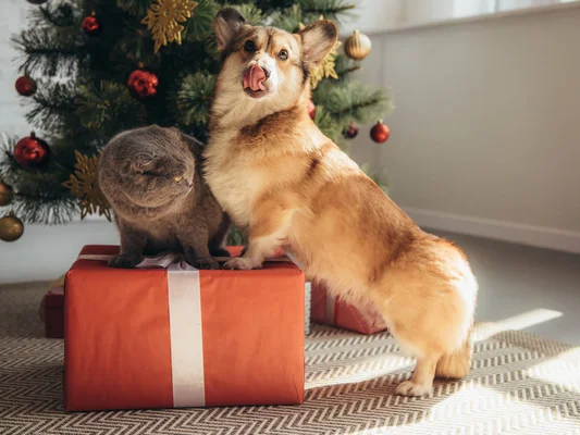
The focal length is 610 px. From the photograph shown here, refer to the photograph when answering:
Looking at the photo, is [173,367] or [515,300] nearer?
[173,367]

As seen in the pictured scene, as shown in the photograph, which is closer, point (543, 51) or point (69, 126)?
point (69, 126)

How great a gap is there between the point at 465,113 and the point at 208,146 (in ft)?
7.81

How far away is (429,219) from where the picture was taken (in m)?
3.64

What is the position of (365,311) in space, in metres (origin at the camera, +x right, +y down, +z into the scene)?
(0.17, 0.21, 1.35)

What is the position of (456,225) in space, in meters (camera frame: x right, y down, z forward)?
(0.95, 0.05, 3.48)

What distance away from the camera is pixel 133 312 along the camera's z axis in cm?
119

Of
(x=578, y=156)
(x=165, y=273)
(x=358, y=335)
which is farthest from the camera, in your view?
(x=578, y=156)

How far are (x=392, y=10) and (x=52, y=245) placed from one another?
261 cm

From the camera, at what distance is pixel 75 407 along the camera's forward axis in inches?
47.4

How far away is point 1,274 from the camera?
7.78 feet

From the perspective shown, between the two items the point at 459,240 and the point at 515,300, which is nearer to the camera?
the point at 515,300

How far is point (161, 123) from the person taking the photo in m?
1.90

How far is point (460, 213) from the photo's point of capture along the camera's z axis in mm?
3476

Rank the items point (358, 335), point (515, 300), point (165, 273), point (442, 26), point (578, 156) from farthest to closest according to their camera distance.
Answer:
point (442, 26), point (578, 156), point (515, 300), point (358, 335), point (165, 273)

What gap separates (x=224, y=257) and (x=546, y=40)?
2263 mm

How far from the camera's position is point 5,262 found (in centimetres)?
255

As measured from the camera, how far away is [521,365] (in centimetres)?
155

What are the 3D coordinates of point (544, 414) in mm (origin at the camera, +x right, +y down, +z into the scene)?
(525, 407, 1257)

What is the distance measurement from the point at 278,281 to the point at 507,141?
2.31 m

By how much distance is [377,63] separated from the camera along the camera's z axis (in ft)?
12.8

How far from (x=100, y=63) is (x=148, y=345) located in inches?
43.3

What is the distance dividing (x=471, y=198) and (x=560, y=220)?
1.78 feet
